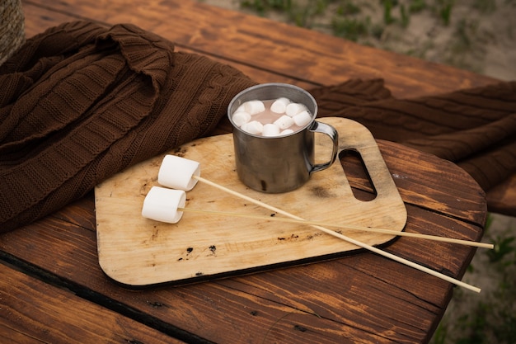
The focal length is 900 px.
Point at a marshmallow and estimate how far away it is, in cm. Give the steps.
Location: (164, 204)
Opposite edges: (142, 208), (185, 201)
Size in pixels = √((185 − 142)² + (208 − 201)²) = 44 px
True size ≈ 3.8 cm
Depth = focal length × true size ÷ size in pixels = 900 × 3.8 ÷ 44 = 77.7 cm
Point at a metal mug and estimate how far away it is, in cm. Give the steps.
Location: (279, 150)
Opposite edges: (278, 192), (279, 83)
Size in pixels = √((279 − 278)² + (192 − 83)²) = 109 px
True size ≈ 9.6 cm
Depth = focal length × true size ÷ size in pixels = 900 × 9.6 ÷ 109 = 79.3 cm
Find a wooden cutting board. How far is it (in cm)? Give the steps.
Location: (233, 234)
Opposite edges: (97, 239), (396, 190)
Size in pixels = √((396 − 97)² + (239 − 190)²) = 303 px
True size ≈ 26.5 cm
Depth = focal length × true size ÷ size in pixels = 900 × 26.5 ÷ 303 = 78.7 cm
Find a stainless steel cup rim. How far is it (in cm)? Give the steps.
Location: (277, 94)
Opposite edges: (227, 106), (315, 101)
Size in pixels = √((315 − 227)² + (106 − 101)²) = 88 px
True size ≈ 8.1 cm
Depth = focal length × true size ÷ size in pixels = 900 × 8.1 ÷ 88 = 82.8 cm
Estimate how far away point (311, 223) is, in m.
0.767
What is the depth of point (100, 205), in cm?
81.3
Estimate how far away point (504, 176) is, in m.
0.972
